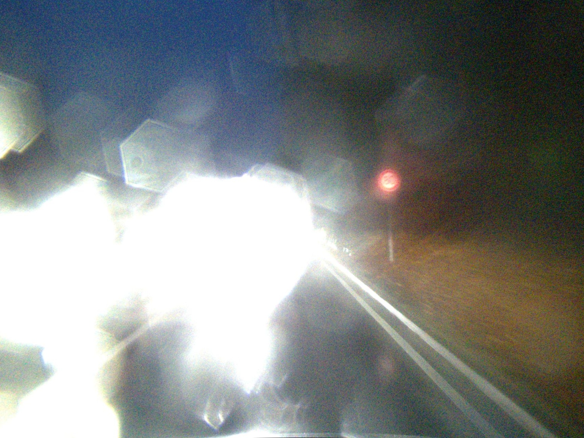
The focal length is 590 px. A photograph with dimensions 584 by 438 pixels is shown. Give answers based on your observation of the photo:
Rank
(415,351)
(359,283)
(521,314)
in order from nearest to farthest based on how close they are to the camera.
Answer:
(415,351)
(521,314)
(359,283)

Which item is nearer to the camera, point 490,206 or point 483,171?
point 490,206

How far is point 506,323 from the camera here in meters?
7.73

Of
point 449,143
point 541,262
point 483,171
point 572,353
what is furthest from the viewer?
point 449,143

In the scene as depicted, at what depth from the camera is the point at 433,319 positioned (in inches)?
337

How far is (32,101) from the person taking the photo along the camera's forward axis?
52193 mm

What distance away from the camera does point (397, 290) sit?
39.0 ft

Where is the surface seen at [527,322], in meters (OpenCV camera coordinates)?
(2.99, 1.25, 7.45)

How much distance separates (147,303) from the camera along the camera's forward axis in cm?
1006

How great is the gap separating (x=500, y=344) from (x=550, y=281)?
1983 mm

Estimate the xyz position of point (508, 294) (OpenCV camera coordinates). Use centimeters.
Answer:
(326, 109, 883)

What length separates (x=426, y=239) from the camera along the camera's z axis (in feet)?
56.6

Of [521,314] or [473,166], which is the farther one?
[473,166]

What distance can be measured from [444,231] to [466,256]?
3.72 metres

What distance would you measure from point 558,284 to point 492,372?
9.57ft

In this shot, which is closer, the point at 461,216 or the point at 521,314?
the point at 521,314

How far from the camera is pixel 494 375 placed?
5.59 meters

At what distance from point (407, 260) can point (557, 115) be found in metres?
5.79

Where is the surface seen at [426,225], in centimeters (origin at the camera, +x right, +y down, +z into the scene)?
(455, 21, 1996)

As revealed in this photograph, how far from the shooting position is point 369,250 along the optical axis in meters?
20.8

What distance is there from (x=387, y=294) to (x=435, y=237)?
6098 millimetres

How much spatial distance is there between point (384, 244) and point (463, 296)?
34.6 feet

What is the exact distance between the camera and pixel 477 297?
9418 millimetres
